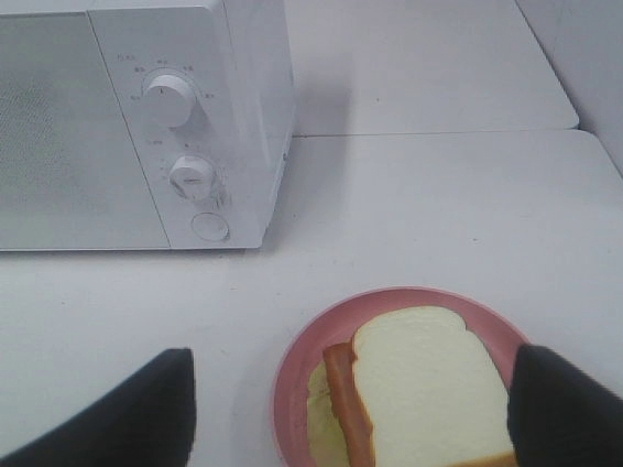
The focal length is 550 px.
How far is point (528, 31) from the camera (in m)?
0.966
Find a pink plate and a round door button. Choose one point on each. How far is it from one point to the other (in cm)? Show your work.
Pink plate: pixel (334, 327), depth ≈ 46.1 cm
Round door button: pixel (170, 99), depth ≈ 42.7 cm
Difference across the image ≈ 22.0 cm
Depth difference = 46.1 - 42.7 = 3.4 cm
Distance = √(difference across the image² + depth difference²) = √(22.0² + 3.4²) = 22.3 cm
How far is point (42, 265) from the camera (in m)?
0.572
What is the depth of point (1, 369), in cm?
47.6
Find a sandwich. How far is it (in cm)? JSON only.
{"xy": [412, 391], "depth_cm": 38.0}
